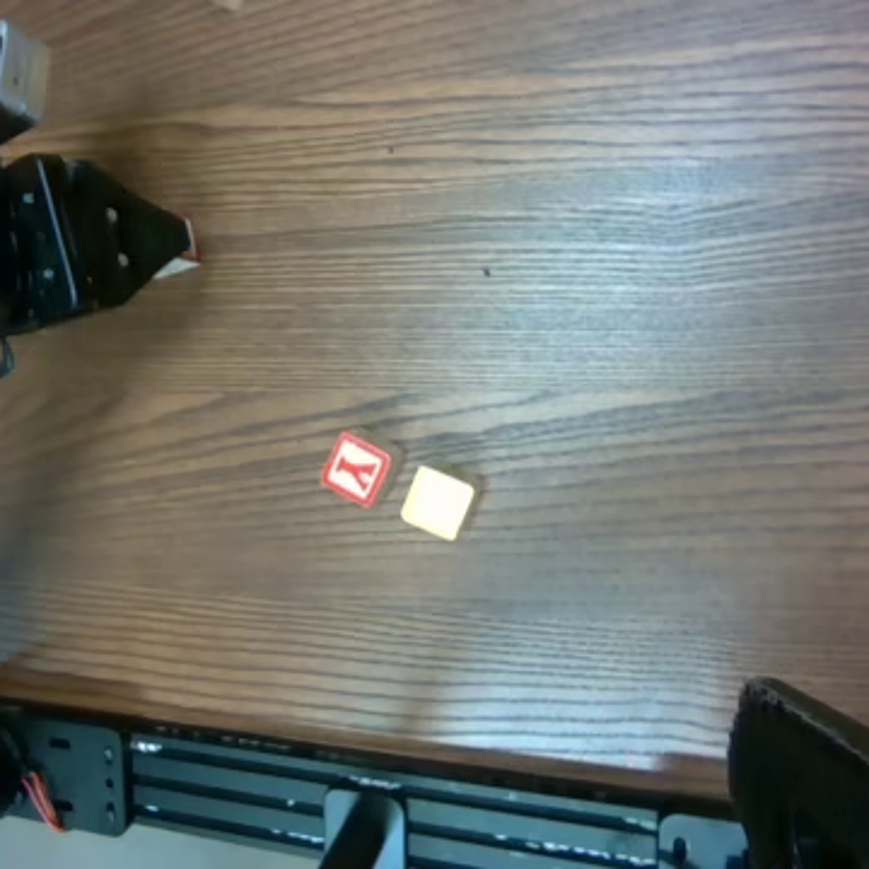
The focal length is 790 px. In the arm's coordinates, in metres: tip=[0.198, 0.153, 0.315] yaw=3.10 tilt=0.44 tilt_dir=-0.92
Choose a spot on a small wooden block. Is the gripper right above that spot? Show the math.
Small wooden block: at (438, 505)
Spot straight below the gripper: (532, 444)
Offset right in the picture ≈ -0.043 m
Offset up in the picture ≈ -0.029 m
Picture right, in the arm's axes = (cos(yaw), sin(yaw)) = (cos(3.10), sin(3.10)) = (-0.999, 0.042)
Picture up, in the arm's axes = (-sin(yaw), cos(yaw)) = (-0.042, -0.999)
Move = offset right × picture right + offset up × picture up = -0.043 × (-0.999, 0.042) + (-0.029) × (-0.042, -0.999) = (0.044, 0.027) m
Goal = tip + move = (0.198, 0.153) + (0.044, 0.027) = (0.242, 0.180) m
Length of the move = √(0.044² + 0.027²) = 0.052 m
Lined up (within 0.02 m)? 0.052 ≥ 0.02, so no
